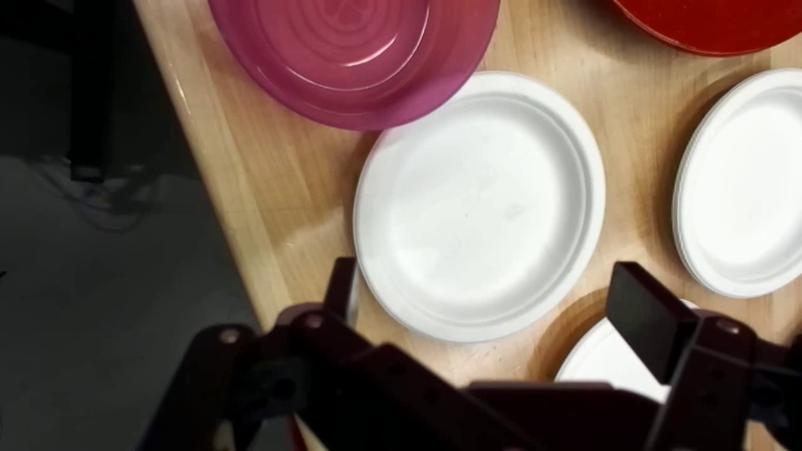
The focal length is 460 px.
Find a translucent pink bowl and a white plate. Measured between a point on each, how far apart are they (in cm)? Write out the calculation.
Translucent pink bowl: pixel (351, 69), depth ≈ 22.6 cm
White plate: pixel (470, 213), depth ≈ 26.4 cm
Difference across the image ≈ 9.5 cm
Depth difference = 26.4 - 22.6 = 3.8 cm
Distance = sqrt(difference across the image^2 + depth difference^2) = sqrt(9.5^2 + 3.8^2) = 10.2 cm
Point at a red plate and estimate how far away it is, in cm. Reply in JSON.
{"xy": [727, 22], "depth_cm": 26.5}
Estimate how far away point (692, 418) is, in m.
0.08
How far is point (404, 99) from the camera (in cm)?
21.0
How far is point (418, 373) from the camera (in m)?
0.09
